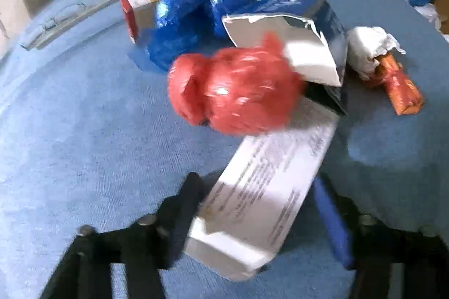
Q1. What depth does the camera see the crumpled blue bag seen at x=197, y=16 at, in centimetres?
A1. It's roughly 16.0 cm from the lens.

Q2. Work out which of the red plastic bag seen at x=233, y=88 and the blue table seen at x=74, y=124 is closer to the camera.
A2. The red plastic bag is the nearer one.

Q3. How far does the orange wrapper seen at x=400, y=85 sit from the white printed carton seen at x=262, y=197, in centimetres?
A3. The distance is about 14.7 cm.

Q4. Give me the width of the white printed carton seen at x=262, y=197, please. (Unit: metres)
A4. It measures about 0.044 m.

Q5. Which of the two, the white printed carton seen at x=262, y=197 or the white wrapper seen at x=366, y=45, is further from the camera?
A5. The white wrapper is deeper.

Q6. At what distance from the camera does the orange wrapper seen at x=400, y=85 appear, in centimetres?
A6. The camera is 15.8 cm from the orange wrapper seen at x=400, y=85.

